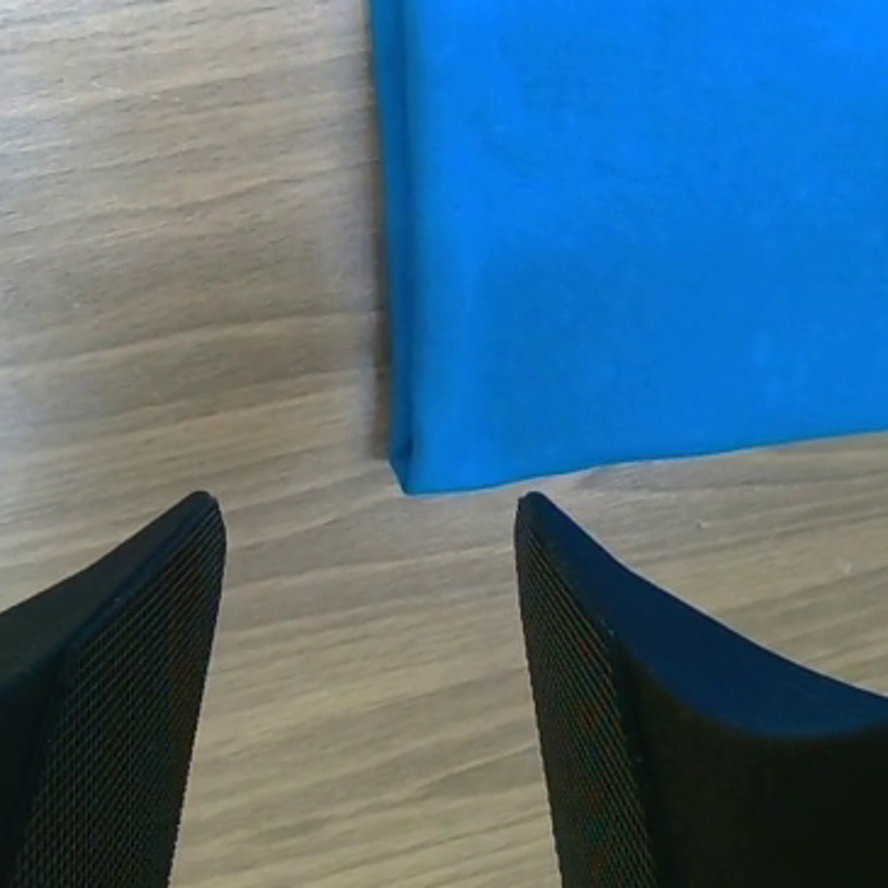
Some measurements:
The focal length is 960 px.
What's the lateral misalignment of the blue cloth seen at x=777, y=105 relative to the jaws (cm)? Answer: Looks like 8.3 cm to the right.
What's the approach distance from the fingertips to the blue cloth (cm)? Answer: Roughly 8.7 cm.
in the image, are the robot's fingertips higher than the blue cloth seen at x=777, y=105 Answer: No.
